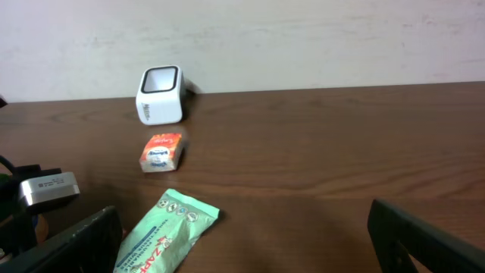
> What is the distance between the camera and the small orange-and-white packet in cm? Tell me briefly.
Estimated at 35.7cm.
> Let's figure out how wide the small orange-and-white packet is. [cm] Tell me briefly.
Around 5.5cm across.
